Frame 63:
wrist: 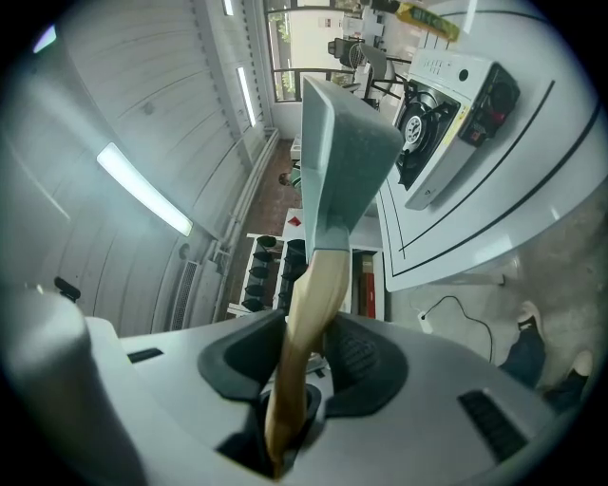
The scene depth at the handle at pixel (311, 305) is 0.07 m.
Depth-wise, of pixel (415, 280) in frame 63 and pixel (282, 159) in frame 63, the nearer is pixel (415, 280) in frame 63.
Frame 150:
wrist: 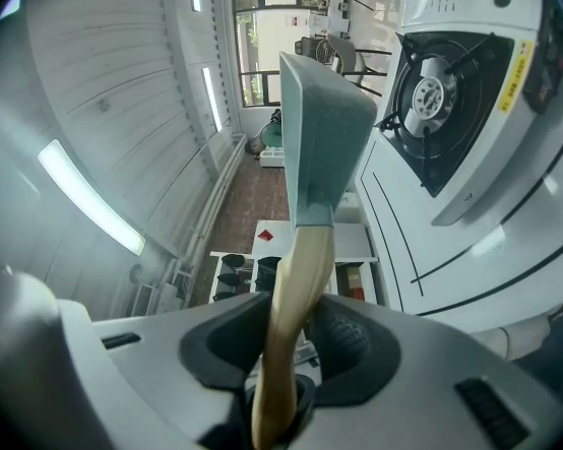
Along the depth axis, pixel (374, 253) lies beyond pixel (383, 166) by 1.26 m.
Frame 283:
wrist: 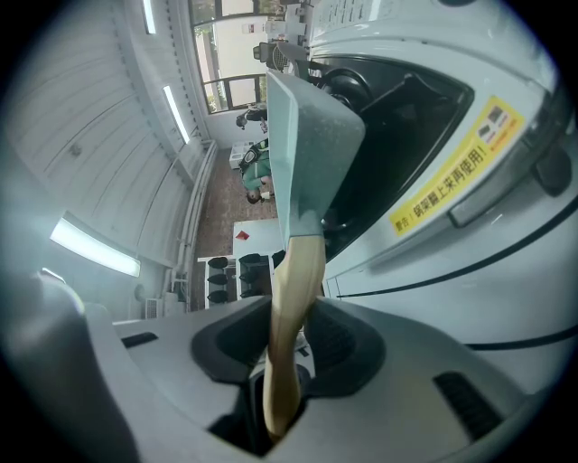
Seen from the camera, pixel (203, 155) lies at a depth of 3.11 m.
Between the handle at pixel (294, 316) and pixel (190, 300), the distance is 2.53 m.
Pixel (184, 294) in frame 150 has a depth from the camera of 1.82 m.
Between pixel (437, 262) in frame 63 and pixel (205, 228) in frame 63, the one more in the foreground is pixel (437, 262) in frame 63.
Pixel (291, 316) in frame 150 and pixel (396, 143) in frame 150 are 0.30 m apart.
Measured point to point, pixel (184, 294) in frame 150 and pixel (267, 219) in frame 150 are 1.71 m apart.
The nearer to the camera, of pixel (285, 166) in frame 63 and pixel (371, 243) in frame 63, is pixel (371, 243) in frame 63.
